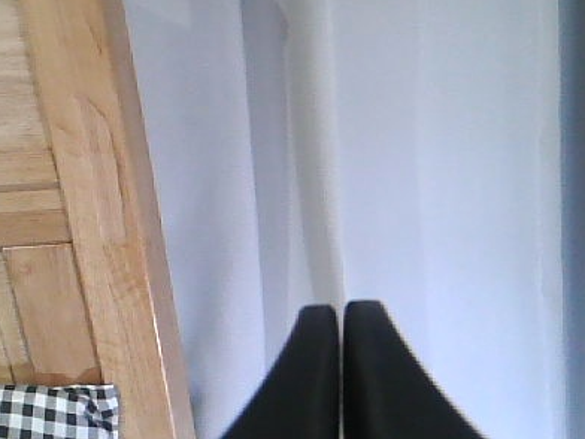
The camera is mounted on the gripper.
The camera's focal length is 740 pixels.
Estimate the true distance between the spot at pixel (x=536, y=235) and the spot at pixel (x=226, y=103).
~37.0 centimeters
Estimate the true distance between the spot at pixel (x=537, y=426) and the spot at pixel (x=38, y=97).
~60.4 centimeters
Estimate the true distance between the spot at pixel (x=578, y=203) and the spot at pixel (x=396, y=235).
~23.3 centimeters
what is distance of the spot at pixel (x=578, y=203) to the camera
~83.0 centimeters
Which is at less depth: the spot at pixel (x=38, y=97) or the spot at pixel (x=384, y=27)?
the spot at pixel (x=38, y=97)
